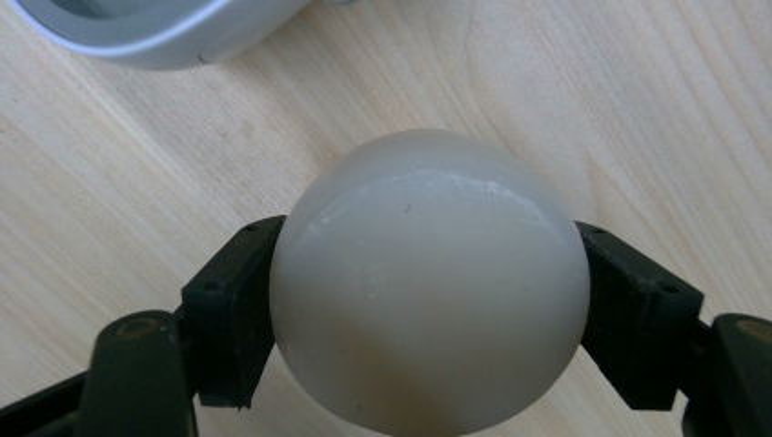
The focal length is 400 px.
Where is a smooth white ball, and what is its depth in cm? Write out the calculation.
Pixel: (430, 274)
Edge pixels: (281, 237), (580, 337)
Size in the image = √((580 − 281)² + (337 − 237)²) = 315 px
True size ≈ 6.1 cm
Depth = focal length × true size / size in the image = 400 × 6.1 / 315 = 7.7 cm
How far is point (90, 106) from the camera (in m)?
0.137
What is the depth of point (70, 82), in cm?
13.5
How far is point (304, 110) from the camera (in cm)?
13.9
